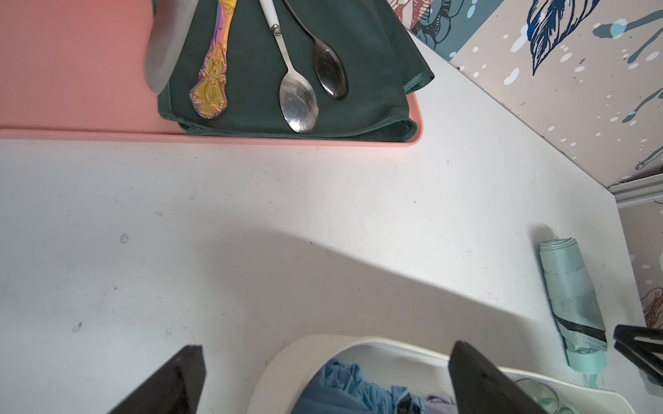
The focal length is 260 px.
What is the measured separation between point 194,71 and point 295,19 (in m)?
0.120

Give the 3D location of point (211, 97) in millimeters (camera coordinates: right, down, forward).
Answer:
(-90, -77, 195)

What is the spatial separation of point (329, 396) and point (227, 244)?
0.111m

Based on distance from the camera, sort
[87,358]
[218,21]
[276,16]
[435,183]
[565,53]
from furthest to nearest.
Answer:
[565,53] → [435,183] → [276,16] → [218,21] → [87,358]

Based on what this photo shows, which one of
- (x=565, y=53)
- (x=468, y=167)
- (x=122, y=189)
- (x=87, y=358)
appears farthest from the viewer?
(x=565, y=53)

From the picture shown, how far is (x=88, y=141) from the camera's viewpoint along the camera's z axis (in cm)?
16.1

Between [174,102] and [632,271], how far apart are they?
829mm

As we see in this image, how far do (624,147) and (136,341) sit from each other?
33.78 inches

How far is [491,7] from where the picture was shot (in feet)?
1.212

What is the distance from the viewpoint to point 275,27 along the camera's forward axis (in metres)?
0.237

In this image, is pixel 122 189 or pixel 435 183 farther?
pixel 435 183

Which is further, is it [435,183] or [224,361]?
[435,183]

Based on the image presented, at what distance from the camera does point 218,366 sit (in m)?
0.164

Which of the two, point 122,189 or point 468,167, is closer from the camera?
point 122,189

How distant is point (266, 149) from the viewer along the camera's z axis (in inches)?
8.58

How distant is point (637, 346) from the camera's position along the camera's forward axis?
0.270m

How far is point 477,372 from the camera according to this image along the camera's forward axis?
0.262 ft

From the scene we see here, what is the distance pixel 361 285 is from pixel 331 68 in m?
0.198

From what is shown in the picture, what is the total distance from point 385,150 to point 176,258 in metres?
0.216

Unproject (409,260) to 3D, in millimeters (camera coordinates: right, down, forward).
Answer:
(77, 50, 262)

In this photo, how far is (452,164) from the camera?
1.108 feet

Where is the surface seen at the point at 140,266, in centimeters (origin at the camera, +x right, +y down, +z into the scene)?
(-11.7, 3.4, 15.8)

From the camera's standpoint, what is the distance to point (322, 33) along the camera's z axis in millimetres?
268
